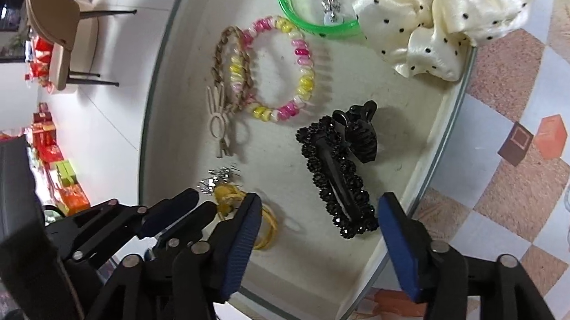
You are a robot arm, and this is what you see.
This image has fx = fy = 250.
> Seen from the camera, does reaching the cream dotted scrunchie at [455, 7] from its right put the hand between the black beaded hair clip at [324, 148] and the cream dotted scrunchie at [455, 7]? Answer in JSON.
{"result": "no"}
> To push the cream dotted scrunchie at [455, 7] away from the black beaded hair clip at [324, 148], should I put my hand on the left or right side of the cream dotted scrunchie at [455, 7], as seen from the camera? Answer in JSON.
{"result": "left"}
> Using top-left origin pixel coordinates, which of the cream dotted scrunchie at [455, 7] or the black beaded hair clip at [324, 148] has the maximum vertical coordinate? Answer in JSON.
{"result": "the black beaded hair clip"}
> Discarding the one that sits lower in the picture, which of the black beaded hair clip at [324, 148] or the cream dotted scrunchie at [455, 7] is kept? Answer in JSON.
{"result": "the cream dotted scrunchie"}
